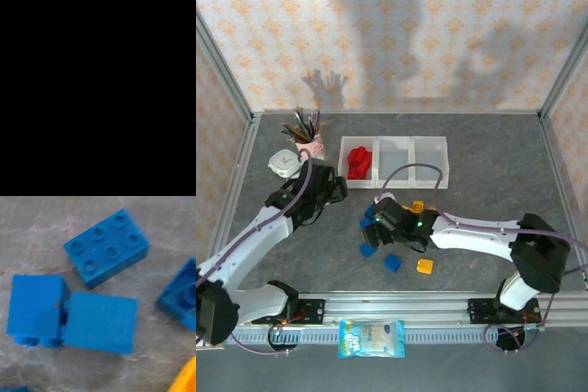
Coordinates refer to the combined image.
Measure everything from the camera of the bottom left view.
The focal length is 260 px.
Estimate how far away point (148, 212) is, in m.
0.186
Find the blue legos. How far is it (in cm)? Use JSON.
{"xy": [107, 245], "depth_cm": 16.7}
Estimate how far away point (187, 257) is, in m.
0.176
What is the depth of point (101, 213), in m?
0.193
